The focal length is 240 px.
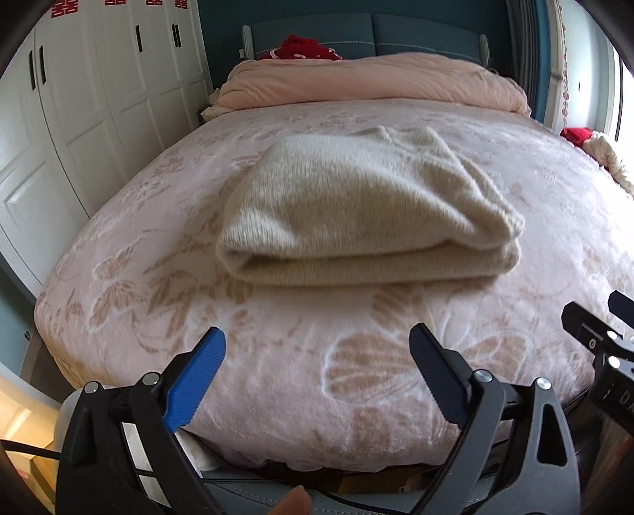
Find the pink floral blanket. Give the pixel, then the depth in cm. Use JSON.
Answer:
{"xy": [277, 376], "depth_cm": 14.9}

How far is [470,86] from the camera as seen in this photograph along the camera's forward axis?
824mm

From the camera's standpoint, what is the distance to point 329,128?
524 mm

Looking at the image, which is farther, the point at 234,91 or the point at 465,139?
the point at 234,91

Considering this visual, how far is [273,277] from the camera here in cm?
18.4

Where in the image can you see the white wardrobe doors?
(79,111)

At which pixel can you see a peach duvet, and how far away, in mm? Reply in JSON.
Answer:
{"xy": [372, 79], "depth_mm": 801}

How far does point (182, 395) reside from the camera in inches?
2.58

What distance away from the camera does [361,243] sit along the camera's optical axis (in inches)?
6.40

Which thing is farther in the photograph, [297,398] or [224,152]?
[224,152]

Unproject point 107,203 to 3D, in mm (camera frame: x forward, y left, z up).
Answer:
(412, 483, 131)

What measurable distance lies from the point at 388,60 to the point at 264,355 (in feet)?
4.852

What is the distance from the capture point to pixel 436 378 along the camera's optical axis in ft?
0.254

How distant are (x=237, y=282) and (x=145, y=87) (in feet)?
5.056

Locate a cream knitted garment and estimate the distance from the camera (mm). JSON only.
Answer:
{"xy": [368, 209], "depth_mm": 160}

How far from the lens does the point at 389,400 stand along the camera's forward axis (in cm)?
12.9

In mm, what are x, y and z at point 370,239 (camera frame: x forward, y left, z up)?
(161, -39, 13)

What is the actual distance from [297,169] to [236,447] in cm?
20.7

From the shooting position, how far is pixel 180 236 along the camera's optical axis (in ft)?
0.885

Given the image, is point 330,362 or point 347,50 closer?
point 330,362

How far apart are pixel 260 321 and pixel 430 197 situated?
0.154 m
